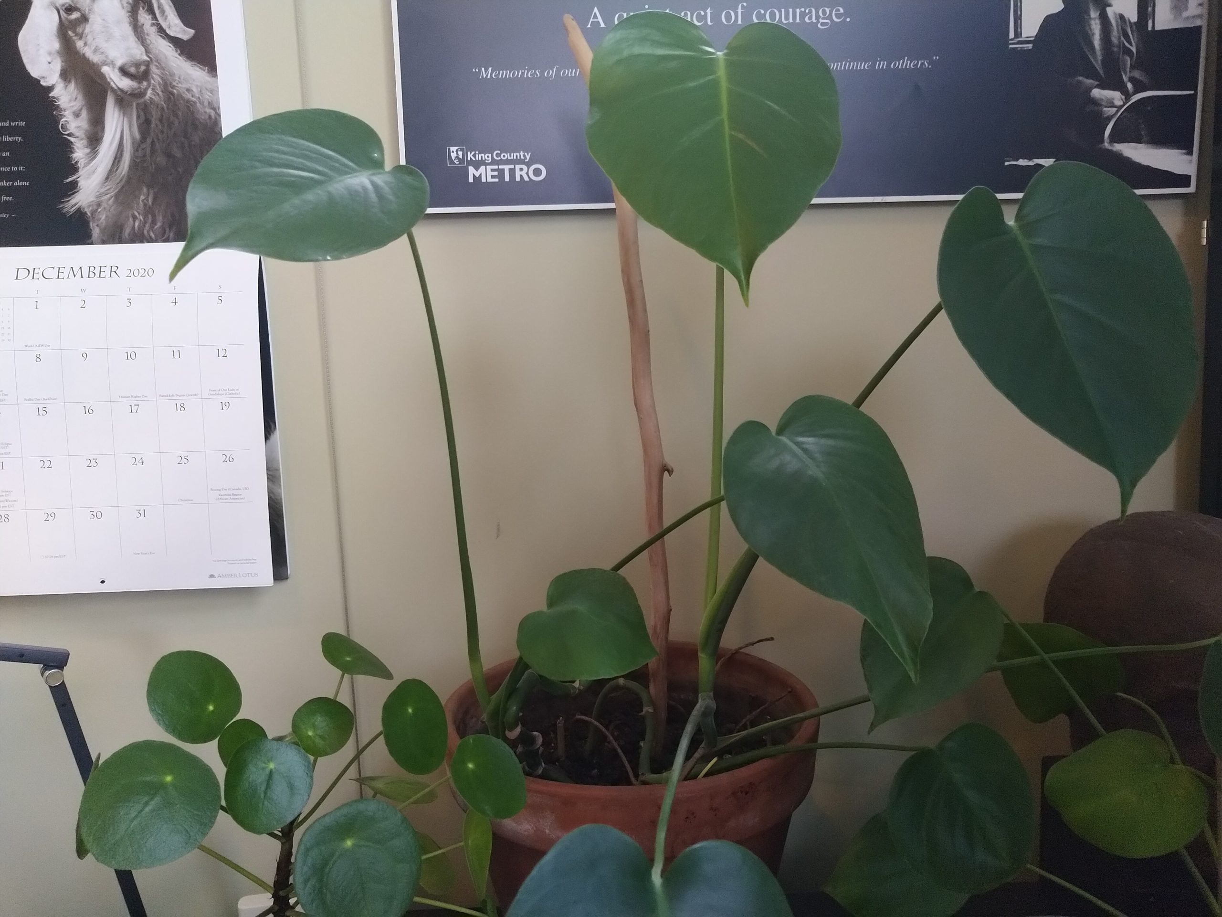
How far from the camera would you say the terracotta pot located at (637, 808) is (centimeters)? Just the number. 59.2
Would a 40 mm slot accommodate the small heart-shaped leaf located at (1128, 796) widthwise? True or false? False.
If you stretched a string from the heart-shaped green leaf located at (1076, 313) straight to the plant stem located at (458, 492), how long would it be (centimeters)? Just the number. 38.1
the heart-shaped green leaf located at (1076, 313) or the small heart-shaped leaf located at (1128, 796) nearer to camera heart-shaped green leaf
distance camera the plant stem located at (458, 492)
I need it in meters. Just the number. 0.630
